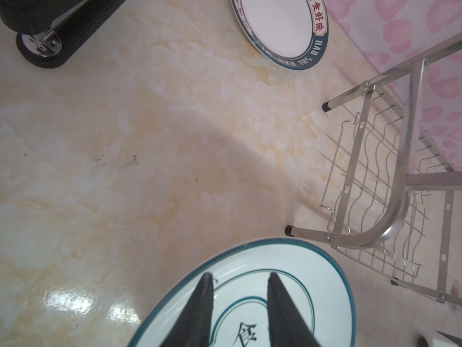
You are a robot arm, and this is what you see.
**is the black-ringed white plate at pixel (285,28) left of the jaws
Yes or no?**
no

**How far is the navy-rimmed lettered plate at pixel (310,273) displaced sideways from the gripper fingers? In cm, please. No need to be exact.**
right: 6 cm

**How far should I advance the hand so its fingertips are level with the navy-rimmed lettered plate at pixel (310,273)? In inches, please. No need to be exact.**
2 in

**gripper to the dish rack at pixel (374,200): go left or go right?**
right

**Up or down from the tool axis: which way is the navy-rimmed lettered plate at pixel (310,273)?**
down

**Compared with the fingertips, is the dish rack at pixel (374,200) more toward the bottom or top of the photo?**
top

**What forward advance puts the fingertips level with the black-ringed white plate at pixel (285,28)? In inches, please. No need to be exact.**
13 in

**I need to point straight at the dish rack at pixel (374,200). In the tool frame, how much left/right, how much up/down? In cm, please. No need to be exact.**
right: 30 cm, down: 15 cm

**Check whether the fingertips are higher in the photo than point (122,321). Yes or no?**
yes

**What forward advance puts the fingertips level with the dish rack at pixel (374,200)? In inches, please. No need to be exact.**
11 in

